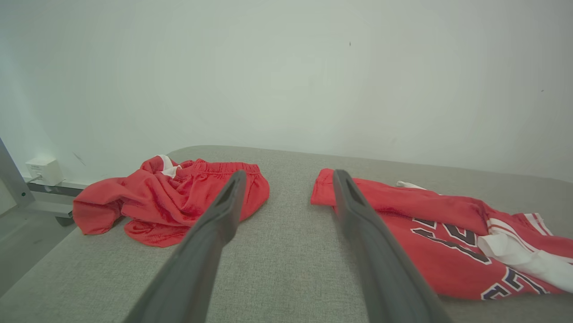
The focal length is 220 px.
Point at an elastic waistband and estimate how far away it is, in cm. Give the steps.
Position in the image: (202, 166)
Edges: (192, 165), (259, 170)
Size in the image = √((259 − 192)² + (170 − 165)²) = 67 px
True size ≈ 9.5 cm
Distance = focal length × true size ÷ size in the image = 220 × 9.5 ÷ 67 = 31.2 cm
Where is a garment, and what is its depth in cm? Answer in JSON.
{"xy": [166, 194], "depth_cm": 26.4}
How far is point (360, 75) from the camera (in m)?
0.57
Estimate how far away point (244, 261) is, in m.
0.25
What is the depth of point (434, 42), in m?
0.53
